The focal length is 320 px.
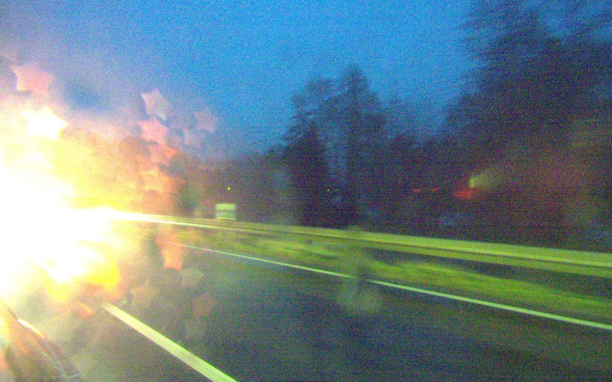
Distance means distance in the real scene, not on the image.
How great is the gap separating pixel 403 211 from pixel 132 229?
19128 millimetres

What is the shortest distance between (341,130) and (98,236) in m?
40.1

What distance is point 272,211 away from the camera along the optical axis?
63.7m

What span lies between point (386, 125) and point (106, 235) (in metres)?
25.7

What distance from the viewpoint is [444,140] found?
115ft

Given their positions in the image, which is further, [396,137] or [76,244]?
[396,137]

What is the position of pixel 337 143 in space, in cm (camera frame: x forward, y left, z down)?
(4932, -568, -703)

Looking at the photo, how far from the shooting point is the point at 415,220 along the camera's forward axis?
29.3 meters

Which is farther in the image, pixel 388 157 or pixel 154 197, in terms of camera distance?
pixel 154 197

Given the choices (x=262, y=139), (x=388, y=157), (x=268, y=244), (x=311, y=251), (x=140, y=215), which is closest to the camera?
(x=262, y=139)

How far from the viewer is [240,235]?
429 inches

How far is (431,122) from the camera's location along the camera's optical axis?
3646 centimetres

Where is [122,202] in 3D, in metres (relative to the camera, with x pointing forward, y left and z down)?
(55.08, 31.02, 2.10)

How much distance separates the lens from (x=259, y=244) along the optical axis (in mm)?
41806

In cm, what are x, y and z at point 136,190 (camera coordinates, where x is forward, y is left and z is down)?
(4813, 2488, 9)

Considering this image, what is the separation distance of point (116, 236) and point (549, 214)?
43.1 m

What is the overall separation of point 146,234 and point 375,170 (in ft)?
77.5

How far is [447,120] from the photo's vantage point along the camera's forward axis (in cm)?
4131

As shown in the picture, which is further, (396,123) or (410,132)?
(396,123)

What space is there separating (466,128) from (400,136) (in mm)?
14865

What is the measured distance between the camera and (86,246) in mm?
9286

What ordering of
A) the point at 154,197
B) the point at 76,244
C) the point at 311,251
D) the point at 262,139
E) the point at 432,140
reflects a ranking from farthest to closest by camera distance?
the point at 154,197, the point at 311,251, the point at 432,140, the point at 76,244, the point at 262,139

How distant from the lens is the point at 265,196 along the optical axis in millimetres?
64829
